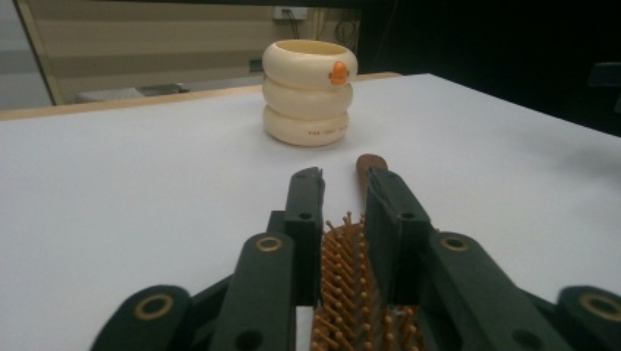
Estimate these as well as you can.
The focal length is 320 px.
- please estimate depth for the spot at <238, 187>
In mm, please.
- I'd estimate 281 mm.
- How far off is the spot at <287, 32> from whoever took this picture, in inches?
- Roughly 62.0 in from the viewpoint.
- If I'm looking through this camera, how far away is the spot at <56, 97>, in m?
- 1.174 m from the camera.
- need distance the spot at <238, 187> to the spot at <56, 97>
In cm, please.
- 129.2 cm
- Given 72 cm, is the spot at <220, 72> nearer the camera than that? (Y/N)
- N.
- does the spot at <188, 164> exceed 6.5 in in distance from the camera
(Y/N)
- Y.
